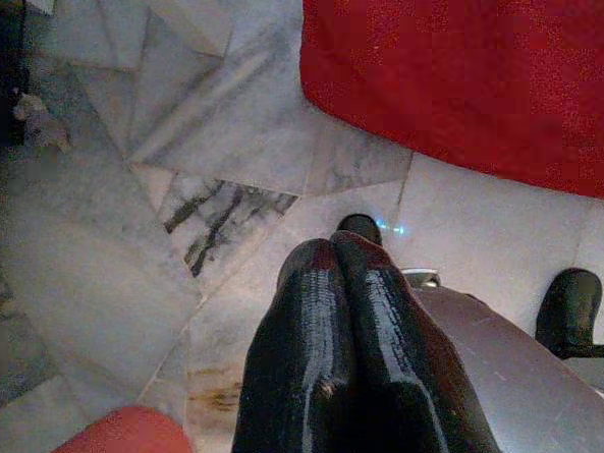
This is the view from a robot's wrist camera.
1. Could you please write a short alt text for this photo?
Glossy black gripper above a marble-patterned floor
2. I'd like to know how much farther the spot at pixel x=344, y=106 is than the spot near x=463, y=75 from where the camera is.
Approximately 0.158 metres.
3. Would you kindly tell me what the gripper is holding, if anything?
Nothing that can be seen
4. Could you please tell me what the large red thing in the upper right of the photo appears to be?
It appears to be a piece of red fabric, such as a cloth or mat.
